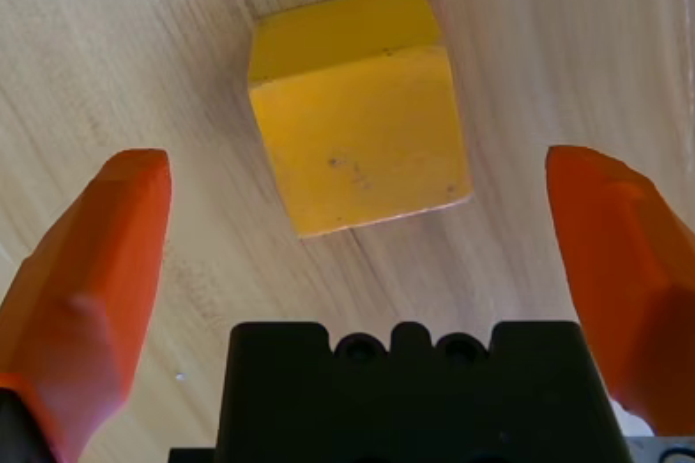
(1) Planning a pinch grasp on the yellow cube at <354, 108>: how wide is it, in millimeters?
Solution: roughly 40 mm
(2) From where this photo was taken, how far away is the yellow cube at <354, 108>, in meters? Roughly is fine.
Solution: About 0.14 m.
